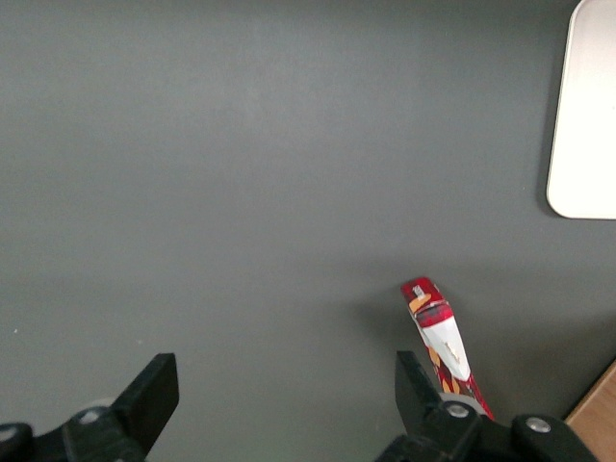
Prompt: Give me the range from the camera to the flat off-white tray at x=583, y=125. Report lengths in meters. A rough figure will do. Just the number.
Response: 0.46

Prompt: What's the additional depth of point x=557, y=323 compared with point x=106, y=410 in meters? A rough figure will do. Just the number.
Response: 0.40

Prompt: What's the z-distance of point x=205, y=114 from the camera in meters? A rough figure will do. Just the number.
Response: 0.51

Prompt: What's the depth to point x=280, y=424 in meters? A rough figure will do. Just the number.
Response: 0.59

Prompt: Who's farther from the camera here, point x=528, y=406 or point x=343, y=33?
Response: point x=528, y=406

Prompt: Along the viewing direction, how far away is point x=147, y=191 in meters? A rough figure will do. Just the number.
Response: 0.54

